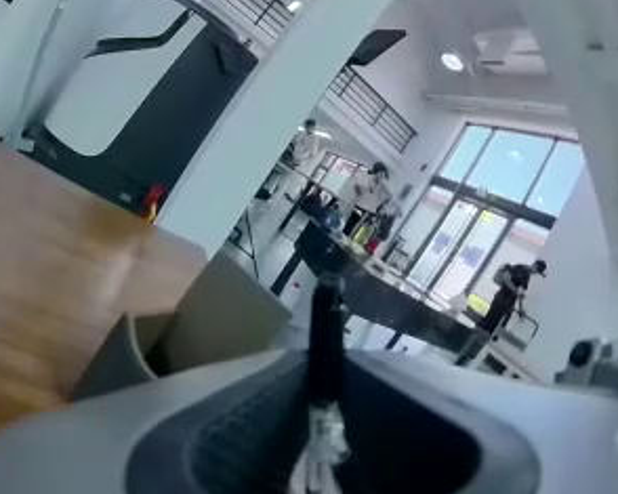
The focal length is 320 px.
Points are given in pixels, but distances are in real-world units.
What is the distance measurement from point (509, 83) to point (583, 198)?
301.3cm

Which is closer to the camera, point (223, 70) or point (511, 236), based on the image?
point (223, 70)

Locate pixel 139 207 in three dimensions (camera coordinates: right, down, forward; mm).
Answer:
(-718, -153, 1247)

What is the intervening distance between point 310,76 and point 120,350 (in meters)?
0.95

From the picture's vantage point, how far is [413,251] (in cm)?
700.4

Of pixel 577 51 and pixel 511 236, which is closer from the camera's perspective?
pixel 577 51

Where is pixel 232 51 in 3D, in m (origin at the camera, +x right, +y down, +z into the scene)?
(-0.328, -0.808, 1.143)

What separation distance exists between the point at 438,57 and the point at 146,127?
7871 millimetres

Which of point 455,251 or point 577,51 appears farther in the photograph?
point 455,251

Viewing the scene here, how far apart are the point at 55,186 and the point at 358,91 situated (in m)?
7.22

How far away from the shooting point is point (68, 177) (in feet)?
3.66

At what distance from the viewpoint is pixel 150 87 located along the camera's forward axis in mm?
1106

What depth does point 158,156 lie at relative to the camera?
1.21 metres

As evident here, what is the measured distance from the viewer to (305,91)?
3.052 feet

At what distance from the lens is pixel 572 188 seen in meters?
4.43

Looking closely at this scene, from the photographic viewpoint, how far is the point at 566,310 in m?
3.95

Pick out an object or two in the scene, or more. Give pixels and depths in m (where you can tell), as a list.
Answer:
- pen holder (190, 324): 0.247 m
- thin dark marker (324, 362)

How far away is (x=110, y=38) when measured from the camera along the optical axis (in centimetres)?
100.0
